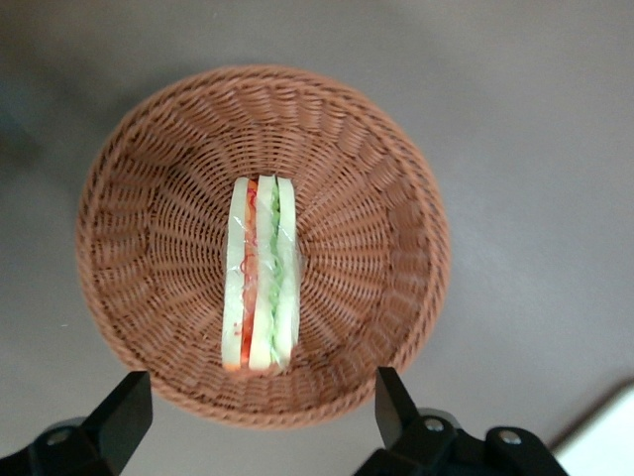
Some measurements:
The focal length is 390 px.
<question>How far away does point column 426, row 15 sit from the point where this was shot? Use a full sentence.</question>
<answer>In camera coordinates, point column 426, row 15 has a depth of 311 mm.</answer>
<question>Please determine how far apart point column 155, row 196 and point column 426, row 15 are. Use a full sentence.</question>
<answer>The actual distance between point column 155, row 196 and point column 426, row 15 is close to 272 mm.</answer>
<question>Quick one: depth of point column 152, row 41? Use a full sentence.</question>
<answer>In camera coordinates, point column 152, row 41 has a depth of 316 mm.</answer>
<question>distance camera point column 411, row 260
Use a full sentence.</question>
<answer>Point column 411, row 260 has a depth from the camera of 318 mm.</answer>
<question>Need depth of point column 581, row 34 from the camera. Use a full sentence.</question>
<answer>In this image, the depth of point column 581, row 34 is roughly 313 mm.</answer>
<question>What depth would a depth sensor at the camera report for point column 155, row 196? Use a full sentence.</question>
<answer>The distance between the camera and point column 155, row 196 comes out to 330 mm.</answer>
